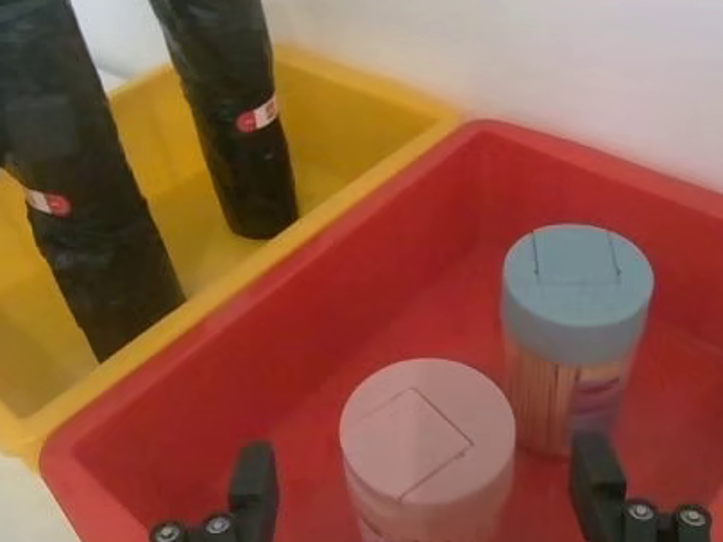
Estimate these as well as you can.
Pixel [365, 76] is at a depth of 377 millimeters.
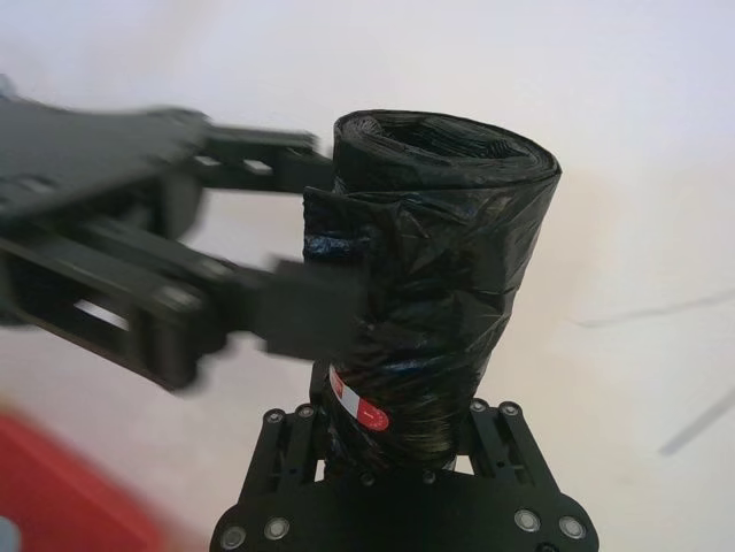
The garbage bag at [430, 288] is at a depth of 101 millimeters.
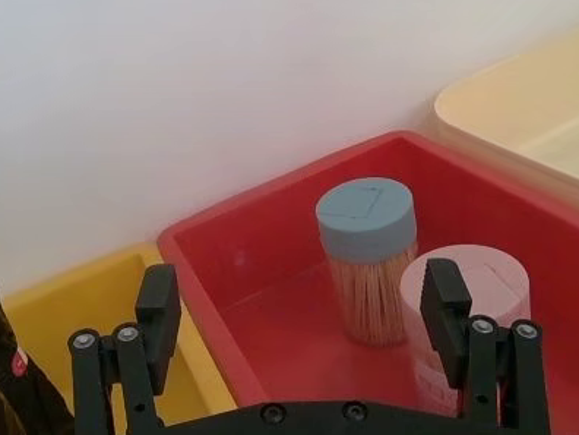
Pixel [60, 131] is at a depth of 316 millimeters.
